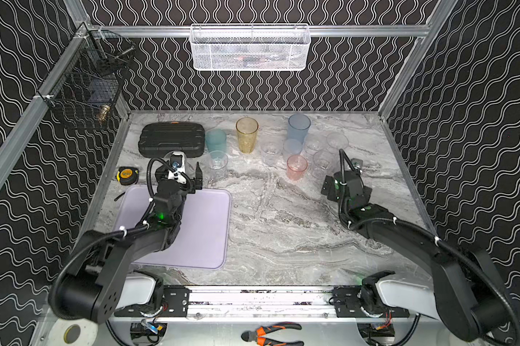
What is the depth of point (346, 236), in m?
0.879
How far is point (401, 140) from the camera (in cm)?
114.0
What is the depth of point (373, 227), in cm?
60.8
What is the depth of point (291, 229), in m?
0.894
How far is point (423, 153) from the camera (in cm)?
98.4
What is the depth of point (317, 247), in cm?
85.8
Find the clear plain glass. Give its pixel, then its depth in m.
(271, 148), 1.075 m
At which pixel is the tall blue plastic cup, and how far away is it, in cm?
(299, 124), 99.4 cm
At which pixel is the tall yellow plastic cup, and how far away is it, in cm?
(247, 129), 99.6 cm
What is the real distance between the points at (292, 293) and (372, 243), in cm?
30.4
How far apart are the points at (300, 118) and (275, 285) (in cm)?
57.5
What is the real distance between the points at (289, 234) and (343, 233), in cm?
17.7
